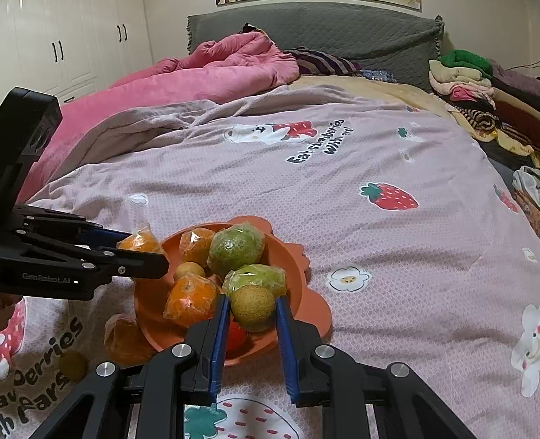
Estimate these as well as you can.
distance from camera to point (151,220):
26.8 cm.
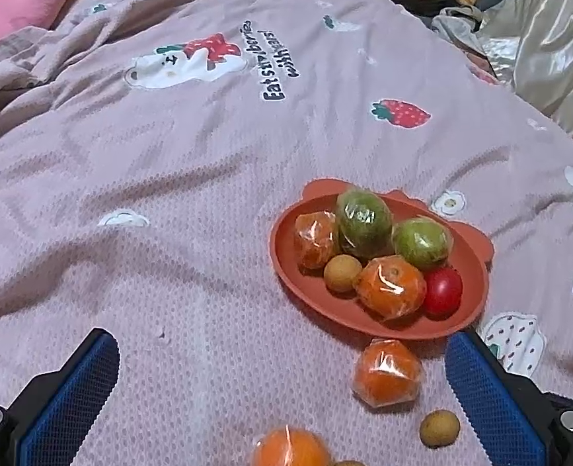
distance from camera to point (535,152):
41.7 cm.
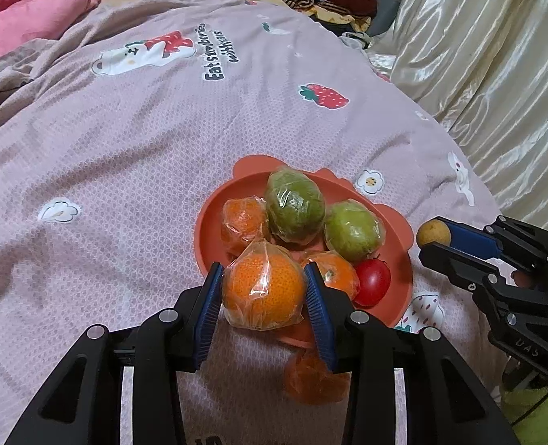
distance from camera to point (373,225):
16.0 cm.
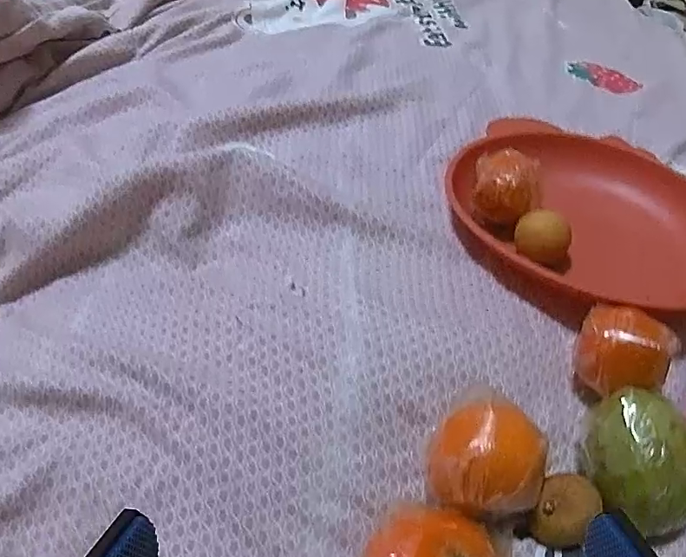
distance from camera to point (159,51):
38.4 cm.
